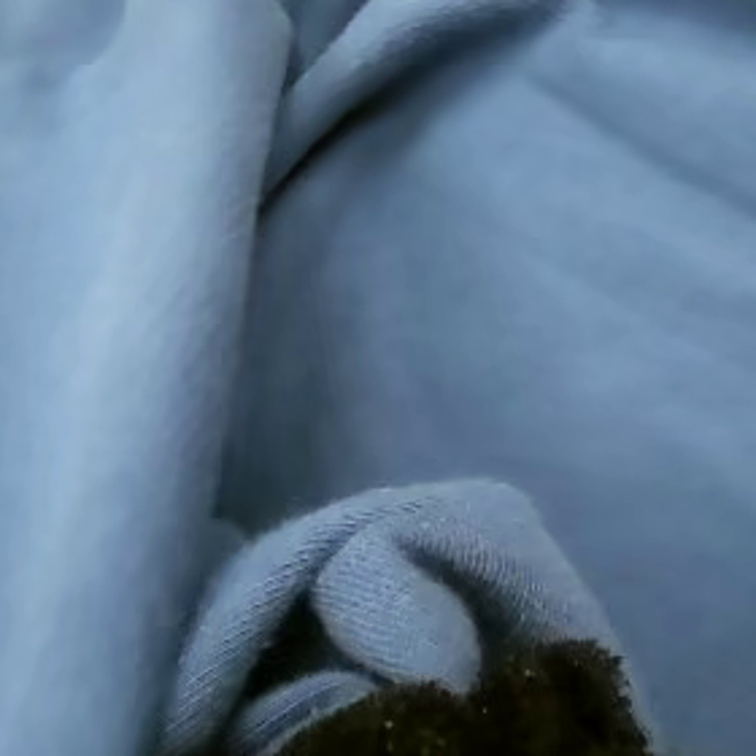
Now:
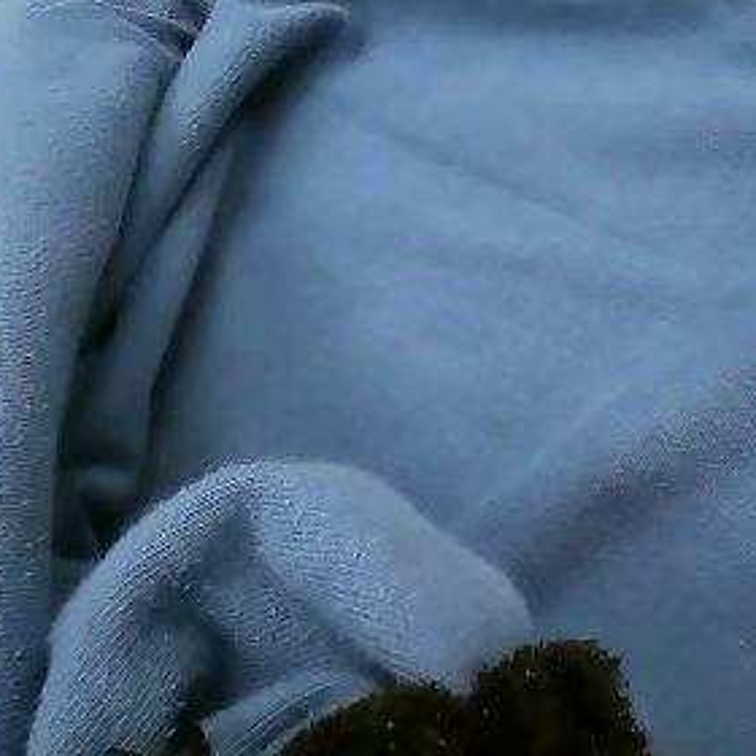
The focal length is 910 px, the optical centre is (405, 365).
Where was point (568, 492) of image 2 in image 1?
out of view
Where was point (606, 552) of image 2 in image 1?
out of view
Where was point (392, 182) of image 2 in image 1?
[632, 214]
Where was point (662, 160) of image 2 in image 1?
out of view
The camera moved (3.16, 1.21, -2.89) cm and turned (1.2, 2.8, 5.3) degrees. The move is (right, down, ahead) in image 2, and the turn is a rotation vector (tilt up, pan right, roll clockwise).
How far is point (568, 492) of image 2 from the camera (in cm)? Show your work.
Match in image 1: out of view, so can't triangulate
Depth by eye ~ 15.0 cm
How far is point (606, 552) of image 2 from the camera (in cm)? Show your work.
Match in image 1: out of view, so can't triangulate
Depth by eye ~ 14.5 cm
